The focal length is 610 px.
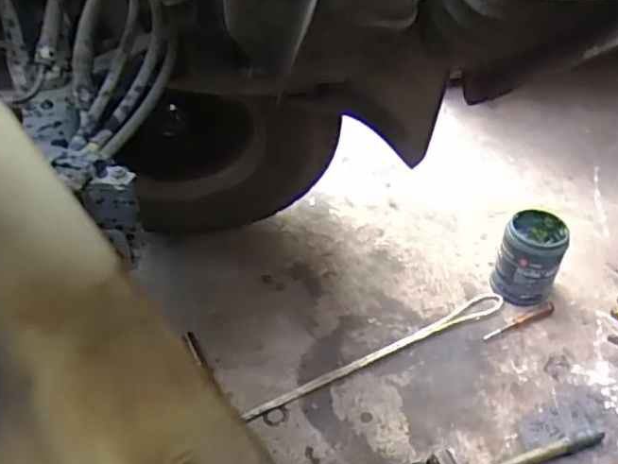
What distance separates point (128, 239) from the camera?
0.76m

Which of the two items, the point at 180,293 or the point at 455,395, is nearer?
the point at 455,395

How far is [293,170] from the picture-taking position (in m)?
1.31

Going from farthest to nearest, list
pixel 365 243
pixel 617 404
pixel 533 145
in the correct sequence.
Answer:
pixel 533 145, pixel 365 243, pixel 617 404

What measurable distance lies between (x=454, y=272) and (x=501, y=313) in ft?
0.48

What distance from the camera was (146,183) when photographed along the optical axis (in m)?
1.35

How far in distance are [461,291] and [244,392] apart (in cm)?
53.1

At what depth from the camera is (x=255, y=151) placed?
4.023ft

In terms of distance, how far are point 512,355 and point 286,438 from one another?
49.8cm

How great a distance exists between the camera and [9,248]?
13.0cm

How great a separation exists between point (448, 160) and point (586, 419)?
792mm

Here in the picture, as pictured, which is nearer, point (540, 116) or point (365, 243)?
point (365, 243)

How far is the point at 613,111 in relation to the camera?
1821 mm

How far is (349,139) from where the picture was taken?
160.4 cm

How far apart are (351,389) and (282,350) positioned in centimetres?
16.5

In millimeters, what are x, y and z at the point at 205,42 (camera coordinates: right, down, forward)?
(-143, -262, 847)

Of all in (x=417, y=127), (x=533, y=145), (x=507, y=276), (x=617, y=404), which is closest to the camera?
(x=417, y=127)

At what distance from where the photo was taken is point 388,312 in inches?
52.39

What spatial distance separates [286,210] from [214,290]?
10.45 inches

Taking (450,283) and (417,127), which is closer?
(417,127)

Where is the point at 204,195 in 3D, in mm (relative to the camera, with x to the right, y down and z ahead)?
(-232, -82, 1364)

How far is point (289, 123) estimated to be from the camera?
45.28 inches

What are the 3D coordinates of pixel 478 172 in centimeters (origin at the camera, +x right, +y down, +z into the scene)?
(46.7, -16.4, 168.3)
